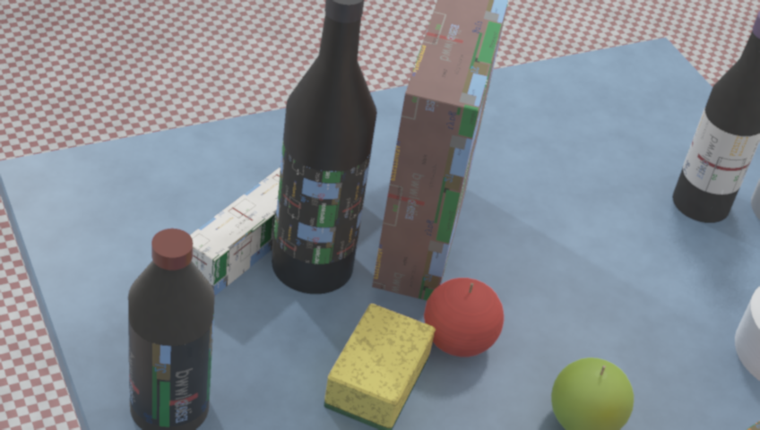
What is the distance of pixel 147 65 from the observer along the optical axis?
96.83 inches

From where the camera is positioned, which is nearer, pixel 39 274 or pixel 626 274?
pixel 39 274

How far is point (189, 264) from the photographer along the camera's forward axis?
967mm

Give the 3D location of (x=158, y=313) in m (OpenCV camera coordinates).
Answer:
(-0.163, 0.072, 0.967)

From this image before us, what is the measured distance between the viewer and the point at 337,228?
1141 mm

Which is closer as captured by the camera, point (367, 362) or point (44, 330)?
point (367, 362)

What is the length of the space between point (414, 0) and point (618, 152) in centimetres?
139.2

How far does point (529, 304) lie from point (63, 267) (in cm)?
42.5

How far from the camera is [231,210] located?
119.2cm

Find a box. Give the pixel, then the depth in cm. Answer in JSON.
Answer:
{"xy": [436, 144], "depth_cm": 108.0}

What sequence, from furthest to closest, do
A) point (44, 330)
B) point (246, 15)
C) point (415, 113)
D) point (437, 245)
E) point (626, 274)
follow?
point (246, 15) → point (44, 330) → point (626, 274) → point (437, 245) → point (415, 113)

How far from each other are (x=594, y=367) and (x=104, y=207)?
48.2 centimetres

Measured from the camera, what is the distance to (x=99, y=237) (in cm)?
121.3

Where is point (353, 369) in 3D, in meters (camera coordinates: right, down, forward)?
(-0.022, 0.127, 1.083)

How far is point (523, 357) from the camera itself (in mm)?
1169

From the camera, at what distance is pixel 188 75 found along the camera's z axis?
2453 mm

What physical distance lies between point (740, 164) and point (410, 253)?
0.350 meters

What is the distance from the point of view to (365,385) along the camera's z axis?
107.3 cm
